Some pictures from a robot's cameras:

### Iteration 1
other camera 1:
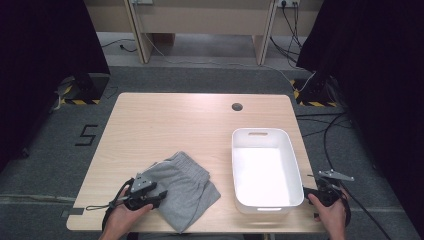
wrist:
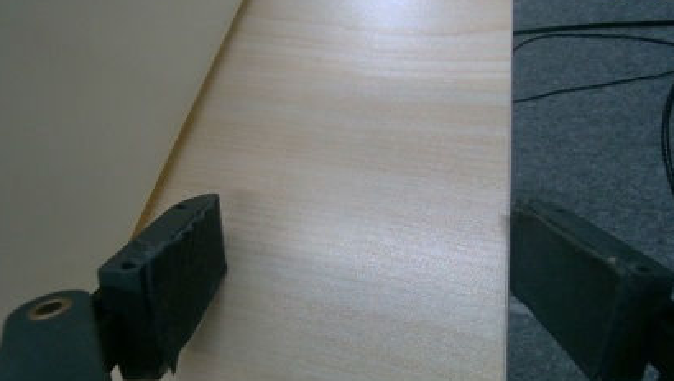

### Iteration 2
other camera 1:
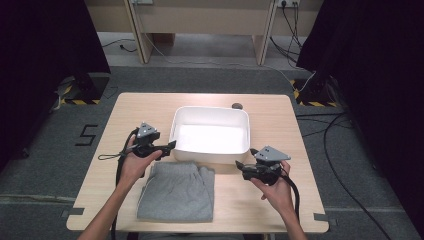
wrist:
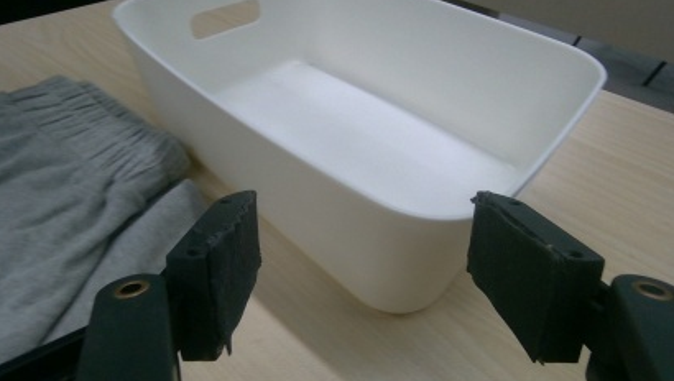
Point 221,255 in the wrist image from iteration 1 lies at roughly 9 centimeters from the camera.
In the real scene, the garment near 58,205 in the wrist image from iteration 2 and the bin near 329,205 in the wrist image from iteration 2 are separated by 16 centimeters, point to point.
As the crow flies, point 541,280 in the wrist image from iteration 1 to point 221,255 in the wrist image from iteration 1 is 8 centimeters.
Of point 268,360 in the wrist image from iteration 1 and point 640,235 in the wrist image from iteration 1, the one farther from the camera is point 640,235 in the wrist image from iteration 1.
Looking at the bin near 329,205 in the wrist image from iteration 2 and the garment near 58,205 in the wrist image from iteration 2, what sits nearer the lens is the bin.
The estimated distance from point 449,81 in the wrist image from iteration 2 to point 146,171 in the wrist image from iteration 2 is 24 centimeters.
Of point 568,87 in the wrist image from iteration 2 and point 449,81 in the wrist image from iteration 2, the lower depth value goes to point 568,87 in the wrist image from iteration 2.
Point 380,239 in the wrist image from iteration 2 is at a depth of 14 centimeters.
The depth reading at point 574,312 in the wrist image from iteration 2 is 7 centimeters.
